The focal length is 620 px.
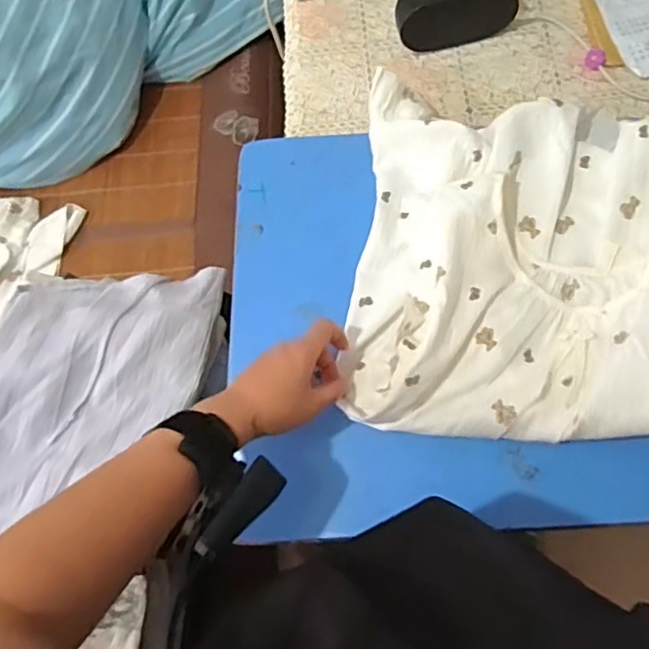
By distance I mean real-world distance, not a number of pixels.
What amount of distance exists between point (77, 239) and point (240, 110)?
35.5 centimetres

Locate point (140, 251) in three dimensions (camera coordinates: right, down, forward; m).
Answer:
(-0.300, -0.127, 1.060)

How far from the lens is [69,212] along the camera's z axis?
1.08 metres

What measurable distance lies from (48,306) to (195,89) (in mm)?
572

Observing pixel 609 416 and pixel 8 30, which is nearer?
pixel 609 416

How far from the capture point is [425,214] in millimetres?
571

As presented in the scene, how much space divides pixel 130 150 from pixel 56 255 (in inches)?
8.58

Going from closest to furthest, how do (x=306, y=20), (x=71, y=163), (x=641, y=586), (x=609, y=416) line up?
(x=609, y=416) → (x=306, y=20) → (x=71, y=163) → (x=641, y=586)

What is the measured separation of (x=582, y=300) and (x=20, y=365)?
57.1 centimetres

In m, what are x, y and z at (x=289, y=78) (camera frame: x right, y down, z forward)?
(-0.041, -0.296, 0.715)

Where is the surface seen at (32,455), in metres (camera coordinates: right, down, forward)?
(-0.284, 0.124, 0.671)

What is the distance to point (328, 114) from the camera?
27.03 inches

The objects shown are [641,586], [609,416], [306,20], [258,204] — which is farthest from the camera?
[641,586]

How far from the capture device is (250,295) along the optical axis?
2.067ft

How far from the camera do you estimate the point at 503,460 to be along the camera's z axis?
1.808ft

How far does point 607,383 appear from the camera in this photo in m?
0.50

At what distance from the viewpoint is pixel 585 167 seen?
22.88 inches

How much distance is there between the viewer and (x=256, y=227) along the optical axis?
0.64m

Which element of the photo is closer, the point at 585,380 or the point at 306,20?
the point at 585,380

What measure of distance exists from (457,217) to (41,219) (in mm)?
805

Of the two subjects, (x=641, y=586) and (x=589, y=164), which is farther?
(x=641, y=586)

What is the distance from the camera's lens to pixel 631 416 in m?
0.49

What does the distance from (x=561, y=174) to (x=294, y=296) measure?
0.29m
